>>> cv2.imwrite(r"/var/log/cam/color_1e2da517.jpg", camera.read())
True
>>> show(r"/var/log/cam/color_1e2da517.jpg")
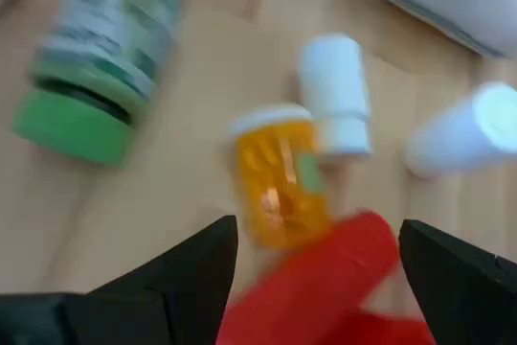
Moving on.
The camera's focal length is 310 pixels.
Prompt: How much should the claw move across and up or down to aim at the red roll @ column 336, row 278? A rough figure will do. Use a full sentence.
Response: Before approaching the red roll @ column 336, row 278, the arm must first move 1 cm right and 4 cm down.

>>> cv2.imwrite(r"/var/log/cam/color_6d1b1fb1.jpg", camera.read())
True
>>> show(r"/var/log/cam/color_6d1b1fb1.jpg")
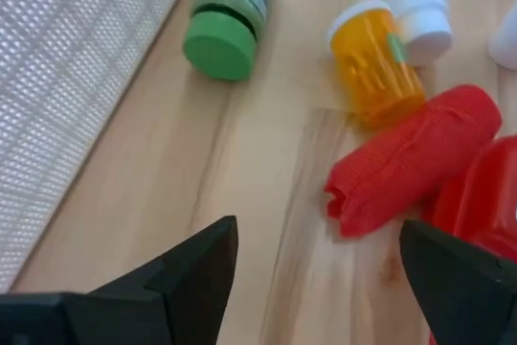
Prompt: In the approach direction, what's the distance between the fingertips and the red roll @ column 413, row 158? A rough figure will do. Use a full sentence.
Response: Measured along the approach axis, the fingertips are short of the red roll @ column 413, row 158 by 6 cm.

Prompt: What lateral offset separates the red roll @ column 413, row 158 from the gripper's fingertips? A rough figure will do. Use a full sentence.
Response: The off-center distance of the red roll @ column 413, row 158 from the gripper centerline is 6 cm right.

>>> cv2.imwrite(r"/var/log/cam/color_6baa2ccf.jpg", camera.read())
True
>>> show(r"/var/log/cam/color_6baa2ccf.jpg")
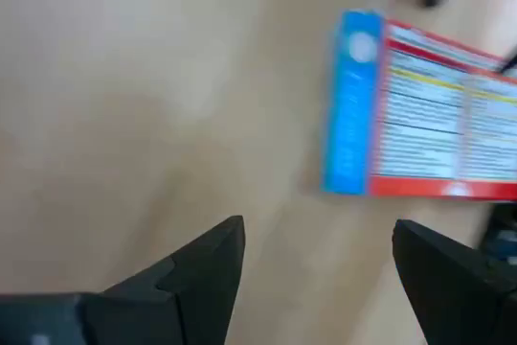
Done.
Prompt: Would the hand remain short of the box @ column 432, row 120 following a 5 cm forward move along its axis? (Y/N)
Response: Y

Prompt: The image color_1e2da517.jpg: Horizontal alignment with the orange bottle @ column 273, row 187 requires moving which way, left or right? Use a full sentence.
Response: To grasp the orange bottle @ column 273, row 187, the jaws have to slide left.

